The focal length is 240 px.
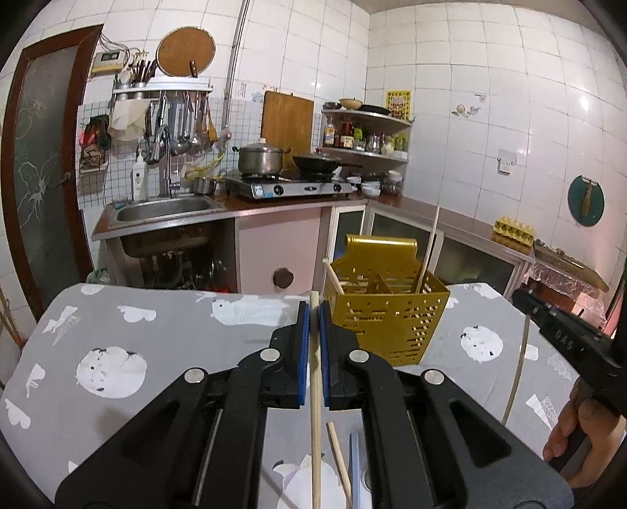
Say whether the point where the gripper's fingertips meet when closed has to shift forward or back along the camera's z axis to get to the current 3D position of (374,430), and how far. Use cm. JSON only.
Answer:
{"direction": "back", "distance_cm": 8.9}

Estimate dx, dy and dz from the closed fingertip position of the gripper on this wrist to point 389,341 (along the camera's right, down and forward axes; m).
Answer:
(0.098, 0.084, 0.155)

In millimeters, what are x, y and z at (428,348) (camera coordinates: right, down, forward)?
(188, 162, 341)

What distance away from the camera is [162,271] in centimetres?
121.9

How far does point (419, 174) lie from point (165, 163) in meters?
1.834

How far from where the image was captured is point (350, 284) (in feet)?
1.089

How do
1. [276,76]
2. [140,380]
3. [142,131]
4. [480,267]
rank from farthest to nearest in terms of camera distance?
1. [276,76]
2. [480,267]
3. [142,131]
4. [140,380]

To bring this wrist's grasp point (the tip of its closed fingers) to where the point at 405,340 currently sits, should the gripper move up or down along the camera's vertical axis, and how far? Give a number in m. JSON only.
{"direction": "down", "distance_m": 0.086}

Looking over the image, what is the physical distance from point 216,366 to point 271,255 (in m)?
0.989

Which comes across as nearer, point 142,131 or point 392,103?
point 142,131

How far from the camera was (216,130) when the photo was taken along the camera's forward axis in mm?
1280

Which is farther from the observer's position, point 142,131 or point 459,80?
point 459,80

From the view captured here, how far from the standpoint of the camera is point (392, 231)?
148.8cm

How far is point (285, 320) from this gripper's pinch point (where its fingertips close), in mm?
262

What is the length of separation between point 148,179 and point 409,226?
1570 mm

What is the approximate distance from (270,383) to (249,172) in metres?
1.256

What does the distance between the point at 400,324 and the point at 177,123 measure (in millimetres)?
1428

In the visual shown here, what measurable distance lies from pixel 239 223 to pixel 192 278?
2.014 feet

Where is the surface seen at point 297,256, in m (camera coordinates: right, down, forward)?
(-0.093, 0.041, 1.395)

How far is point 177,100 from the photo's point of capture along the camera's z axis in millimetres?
1006

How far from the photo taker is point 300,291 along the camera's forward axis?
154.2cm

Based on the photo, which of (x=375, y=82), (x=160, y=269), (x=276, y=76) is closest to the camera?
(x=160, y=269)

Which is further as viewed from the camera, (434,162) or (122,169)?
(434,162)

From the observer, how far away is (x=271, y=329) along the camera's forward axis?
0.357m

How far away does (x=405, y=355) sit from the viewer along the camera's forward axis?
302mm

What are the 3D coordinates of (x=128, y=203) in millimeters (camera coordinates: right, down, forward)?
(-962, -238, 973)

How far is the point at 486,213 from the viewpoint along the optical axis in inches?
56.61
